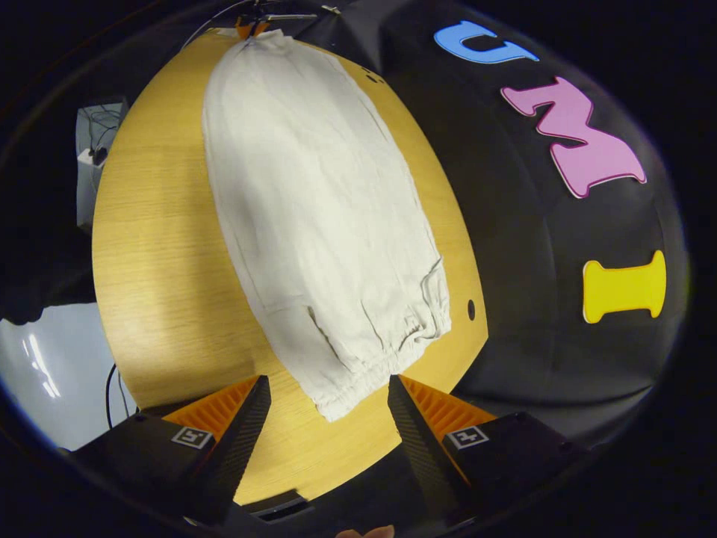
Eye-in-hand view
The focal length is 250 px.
- Let me know the depth of the table seen at 163,261. No need to be exact.
- 13 cm, roughly.
- How far is the gathered elastic waist seen at 388,351 from me, looking through this camera? No need to be exact.
- Around 27 cm.
- camera to the trousers seen at 320,217 distance pls
No need to be exact.
- It's about 24 cm away.
- Quick one: depth of the spot at 529,325? No need to be exact.
- Approximately 52 cm.
